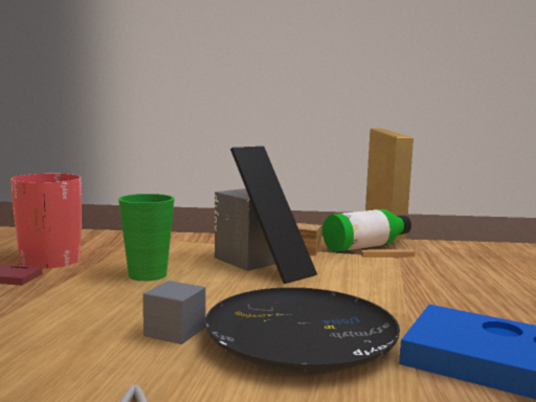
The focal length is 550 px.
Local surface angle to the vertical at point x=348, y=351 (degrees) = 90
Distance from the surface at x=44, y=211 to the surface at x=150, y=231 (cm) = 14
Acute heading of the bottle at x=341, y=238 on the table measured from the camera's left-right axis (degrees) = 31
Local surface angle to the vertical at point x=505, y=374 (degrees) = 0
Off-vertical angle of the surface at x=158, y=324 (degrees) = 0
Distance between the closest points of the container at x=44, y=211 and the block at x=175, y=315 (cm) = 23
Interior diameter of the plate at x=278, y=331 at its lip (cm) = 17
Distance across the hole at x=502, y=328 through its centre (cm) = 3
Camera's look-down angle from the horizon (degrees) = 10
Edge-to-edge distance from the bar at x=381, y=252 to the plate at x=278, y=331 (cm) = 20
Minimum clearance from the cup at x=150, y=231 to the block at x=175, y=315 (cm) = 12
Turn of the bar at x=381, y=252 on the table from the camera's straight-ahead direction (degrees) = 83
